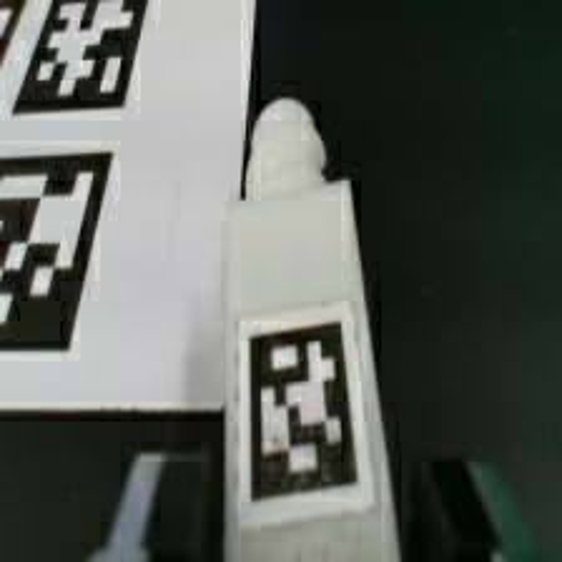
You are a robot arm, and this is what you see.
<question>is pixel x=538, y=48 further away than 8 centimeters from cam
[A] Yes
[B] No</question>
<answer>A</answer>
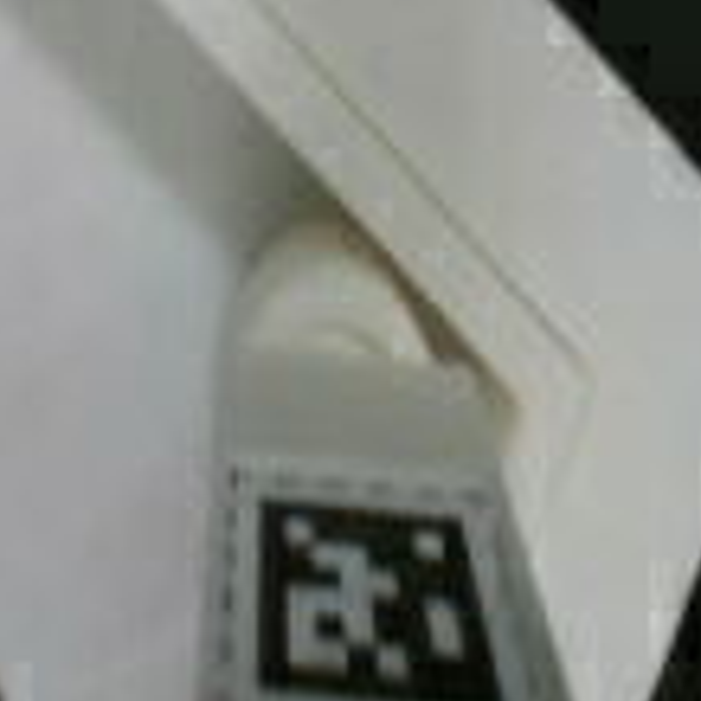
<question>is pixel x=524, y=318 further away than 9 centimeters from cam
[A] Yes
[B] No</question>
<answer>A</answer>
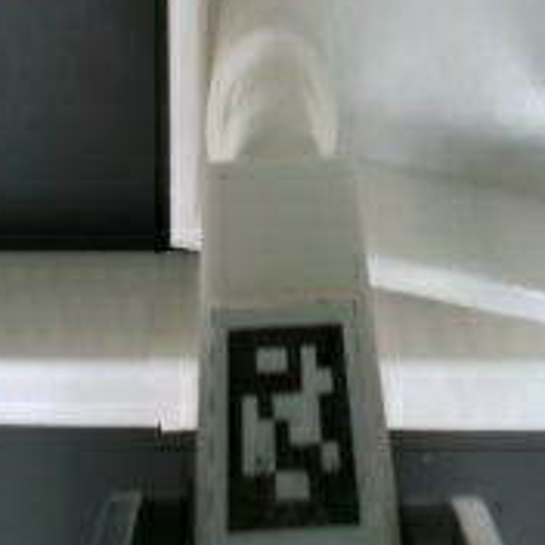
<question>is pixel x=441, y=407 further away than 40 centimeters from cam
[A] No
[B] Yes</question>
<answer>A</answer>
